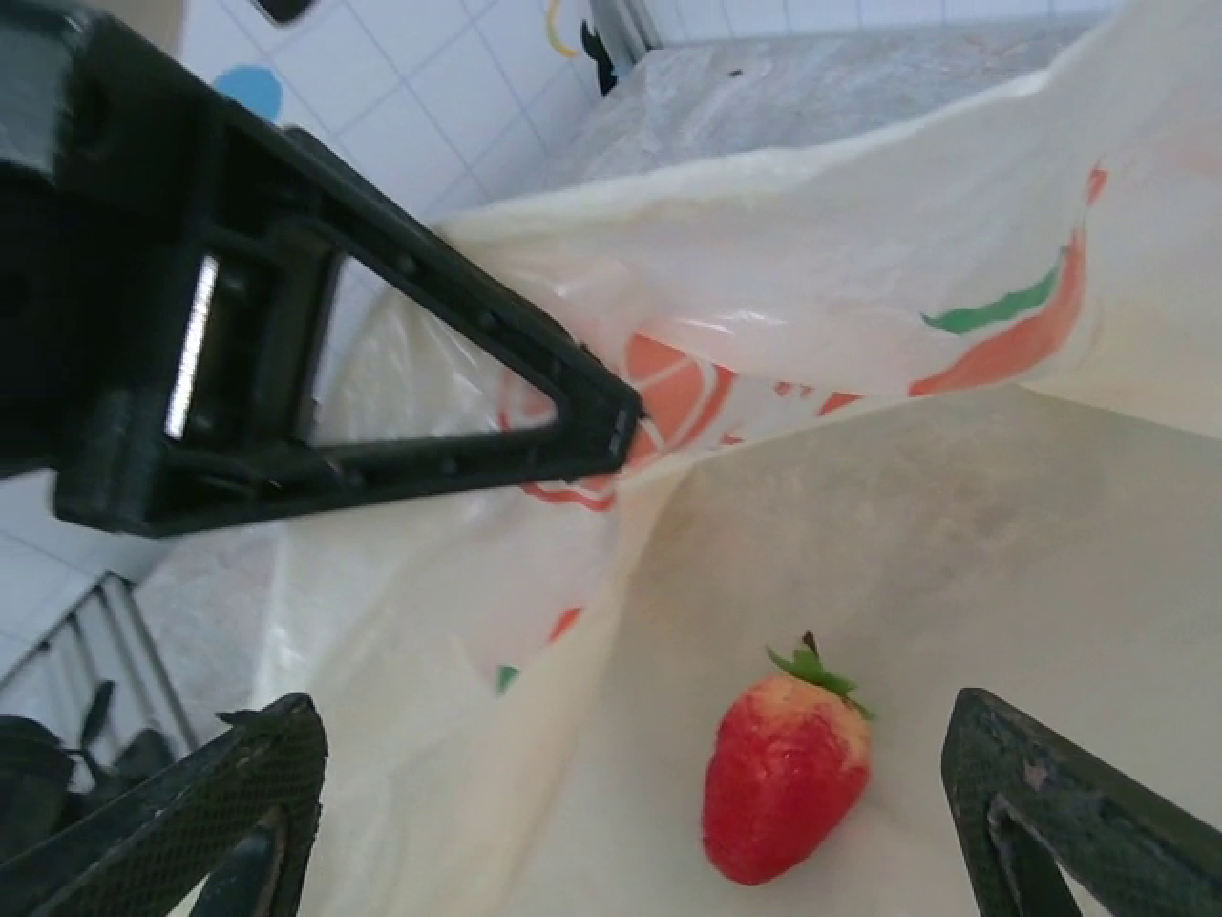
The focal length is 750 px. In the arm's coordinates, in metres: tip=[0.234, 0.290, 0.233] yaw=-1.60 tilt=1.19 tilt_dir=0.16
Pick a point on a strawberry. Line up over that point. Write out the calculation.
Strawberry: at (783, 780)
Going straight down, the gripper lands: below the image
Error right in the image ≈ -0.032 m
Error up in the image ≈ 0.048 m
Image right, in the arm's axes = (cos(yaw), sin(yaw)) = (cos(-1.60), sin(-1.60)) = (-0.029, -1.000)
Image up, in the arm's axes = (-sin(yaw), cos(yaw)) = (1.000, -0.029)
Move = error right * image right + error up * image up = -0.032 * (-0.029, -1.000) + 0.048 * (1.000, -0.029) = (0.049, 0.031) m
Target = tip + move = (0.234, 0.290) + (0.049, 0.031) = (0.283, 0.321) m
Distance to move = sqrt(0.049^2 + 0.031^2) = 0.058 m
Lined up before moving (within 0.02 m)? 0.058 >= 0.02, so no
